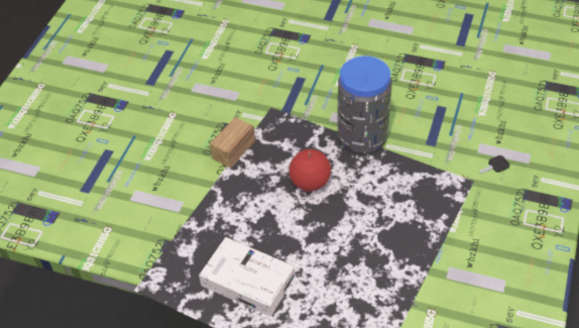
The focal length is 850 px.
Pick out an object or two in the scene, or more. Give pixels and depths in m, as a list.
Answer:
- block (232, 142): 1.239 m
- key (496, 165): 1.236 m
- box (247, 277): 1.098 m
- jar (363, 104): 1.179 m

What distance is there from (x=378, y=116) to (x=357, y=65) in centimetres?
7.9

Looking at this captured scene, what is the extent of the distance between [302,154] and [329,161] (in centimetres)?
4.1

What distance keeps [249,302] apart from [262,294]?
0.022 metres

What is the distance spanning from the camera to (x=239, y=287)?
1.089m

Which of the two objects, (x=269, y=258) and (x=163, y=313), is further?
(x=163, y=313)

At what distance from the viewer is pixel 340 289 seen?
111.2 centimetres

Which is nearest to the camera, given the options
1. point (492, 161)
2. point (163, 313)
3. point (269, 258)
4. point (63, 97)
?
point (269, 258)

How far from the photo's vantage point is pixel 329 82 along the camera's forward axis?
136.5 centimetres

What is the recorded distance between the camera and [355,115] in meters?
1.199

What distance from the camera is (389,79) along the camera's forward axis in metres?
1.180

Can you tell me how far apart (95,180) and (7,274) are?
93.2 cm

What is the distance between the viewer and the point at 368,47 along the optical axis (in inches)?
55.68

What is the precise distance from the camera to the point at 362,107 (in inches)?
46.59

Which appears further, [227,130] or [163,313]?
[163,313]

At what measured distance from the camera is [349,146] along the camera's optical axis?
4.120ft

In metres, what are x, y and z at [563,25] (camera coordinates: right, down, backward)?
(0.465, -0.234, -1.433)

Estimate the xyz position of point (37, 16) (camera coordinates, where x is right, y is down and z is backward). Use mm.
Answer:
(-786, -460, -2681)
